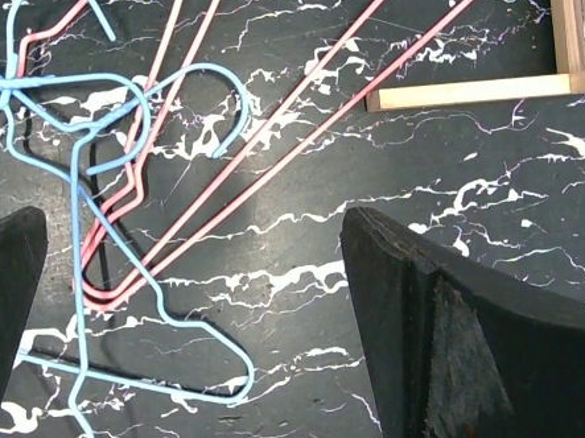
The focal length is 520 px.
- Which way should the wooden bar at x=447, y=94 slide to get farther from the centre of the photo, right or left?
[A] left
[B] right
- B
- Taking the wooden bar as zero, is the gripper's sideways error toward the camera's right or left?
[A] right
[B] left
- B
